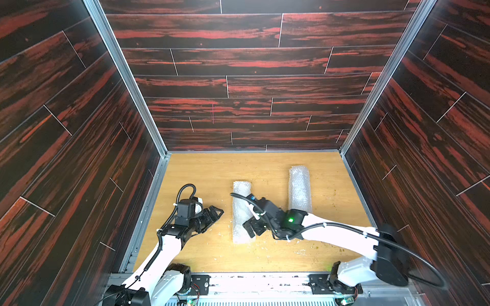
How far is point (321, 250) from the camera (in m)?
0.839
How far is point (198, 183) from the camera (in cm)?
107.7
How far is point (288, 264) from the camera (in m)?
0.807
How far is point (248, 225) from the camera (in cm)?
70.1
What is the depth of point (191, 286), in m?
0.733
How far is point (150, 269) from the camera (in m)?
0.465
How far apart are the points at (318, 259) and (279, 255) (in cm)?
16.8
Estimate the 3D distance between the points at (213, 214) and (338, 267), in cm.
49.5
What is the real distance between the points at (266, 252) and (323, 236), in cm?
41.1
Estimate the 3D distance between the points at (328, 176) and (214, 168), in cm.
68.1
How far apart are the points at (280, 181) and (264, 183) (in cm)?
9.2
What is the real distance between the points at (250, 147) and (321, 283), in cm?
81.7
